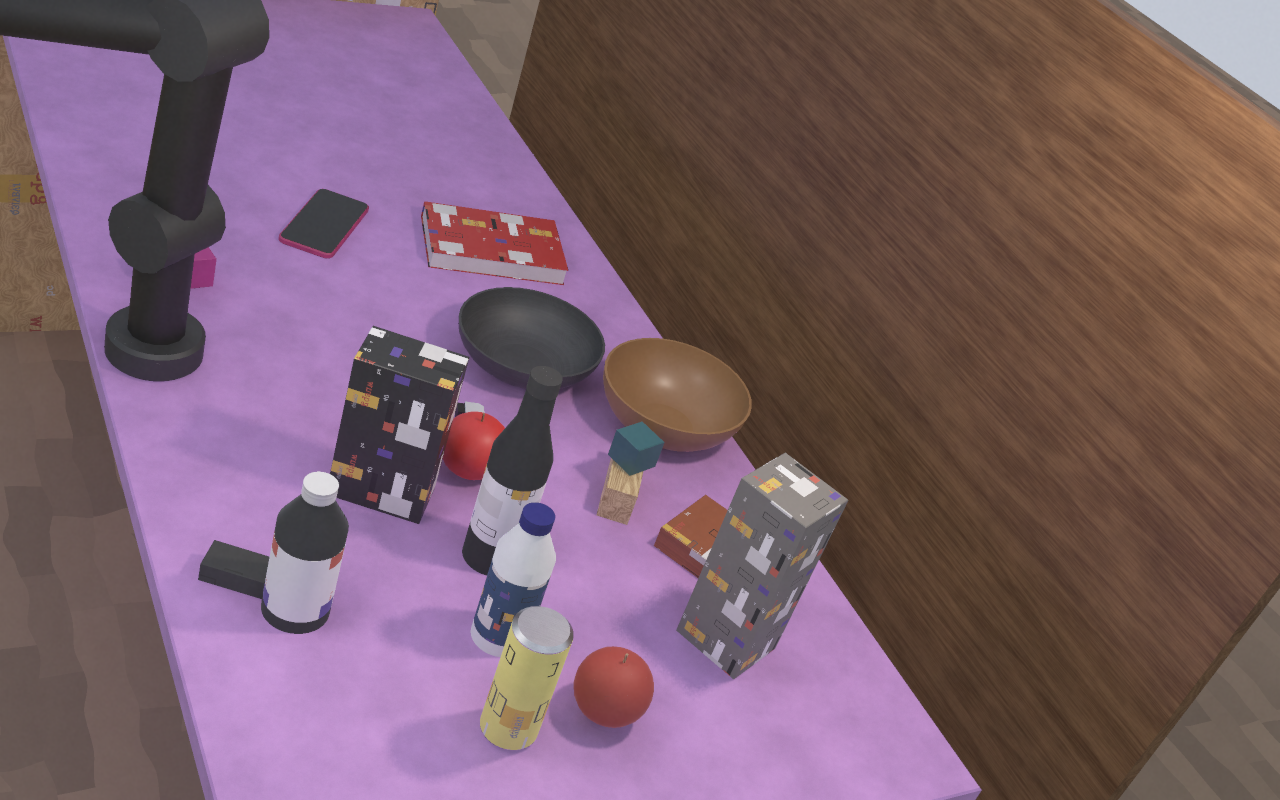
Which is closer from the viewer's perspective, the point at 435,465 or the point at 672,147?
the point at 435,465

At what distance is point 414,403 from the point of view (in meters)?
1.359

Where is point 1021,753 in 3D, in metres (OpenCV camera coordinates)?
(0.433, 0.401, 1.621)

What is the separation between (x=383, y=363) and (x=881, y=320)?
2.321ft

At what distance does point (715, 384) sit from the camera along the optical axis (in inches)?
68.14

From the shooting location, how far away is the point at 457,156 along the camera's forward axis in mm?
2075

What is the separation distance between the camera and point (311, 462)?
1.472 metres

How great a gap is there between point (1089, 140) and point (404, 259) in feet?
2.764

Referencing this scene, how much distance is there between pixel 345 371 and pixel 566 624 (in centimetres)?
53.3

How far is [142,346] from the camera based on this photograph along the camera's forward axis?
1.486 metres

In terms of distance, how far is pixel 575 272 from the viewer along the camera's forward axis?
6.280ft

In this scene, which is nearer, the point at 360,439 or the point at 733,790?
the point at 733,790

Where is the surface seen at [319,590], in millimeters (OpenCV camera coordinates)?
(-283, 168, 1262)

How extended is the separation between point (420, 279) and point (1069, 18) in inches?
32.41

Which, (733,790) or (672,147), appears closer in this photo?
(733,790)

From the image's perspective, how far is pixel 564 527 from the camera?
1.503 m

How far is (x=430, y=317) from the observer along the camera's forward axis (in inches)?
68.35
